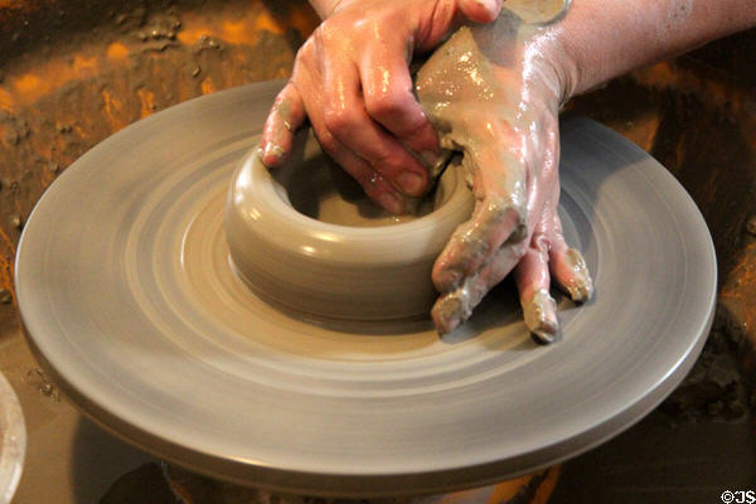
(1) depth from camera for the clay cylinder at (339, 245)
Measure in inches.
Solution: 24.0 inches
